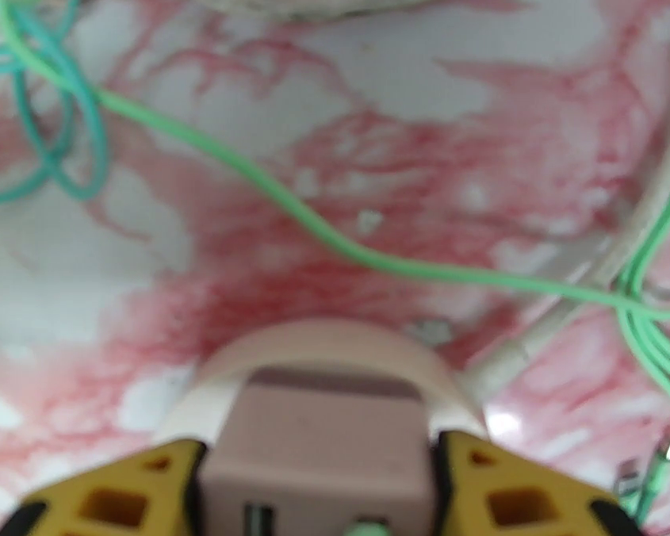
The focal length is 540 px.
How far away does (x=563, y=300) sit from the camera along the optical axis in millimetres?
140

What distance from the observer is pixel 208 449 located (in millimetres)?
86

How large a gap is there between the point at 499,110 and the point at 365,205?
0.148 feet

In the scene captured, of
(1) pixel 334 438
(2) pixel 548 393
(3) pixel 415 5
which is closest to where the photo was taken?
(1) pixel 334 438

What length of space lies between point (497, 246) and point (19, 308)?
15.6cm

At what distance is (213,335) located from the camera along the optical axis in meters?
0.154

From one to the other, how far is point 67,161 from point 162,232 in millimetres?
39

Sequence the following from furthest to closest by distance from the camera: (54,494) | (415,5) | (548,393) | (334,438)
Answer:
1. (548,393)
2. (415,5)
3. (334,438)
4. (54,494)

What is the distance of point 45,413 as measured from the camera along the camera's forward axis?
0.167 metres

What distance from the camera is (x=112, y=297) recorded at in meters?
0.154

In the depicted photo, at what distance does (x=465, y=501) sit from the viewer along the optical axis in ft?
0.229

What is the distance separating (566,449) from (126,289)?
0.150 metres

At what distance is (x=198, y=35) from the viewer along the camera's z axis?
0.443ft

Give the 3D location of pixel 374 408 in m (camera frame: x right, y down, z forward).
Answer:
(0.008, 0.027, 0.100)

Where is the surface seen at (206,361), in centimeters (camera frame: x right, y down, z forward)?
(-3.8, 2.9, 15.6)

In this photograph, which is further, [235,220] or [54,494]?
[235,220]

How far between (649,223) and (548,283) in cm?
3.6

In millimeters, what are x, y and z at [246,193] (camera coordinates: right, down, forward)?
(-24, -20, 144)

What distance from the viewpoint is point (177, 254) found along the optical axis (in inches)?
5.88

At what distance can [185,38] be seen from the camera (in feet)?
0.445

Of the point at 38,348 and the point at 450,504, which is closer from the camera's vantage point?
the point at 450,504

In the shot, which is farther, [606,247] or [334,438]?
[606,247]

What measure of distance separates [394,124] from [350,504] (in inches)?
3.86
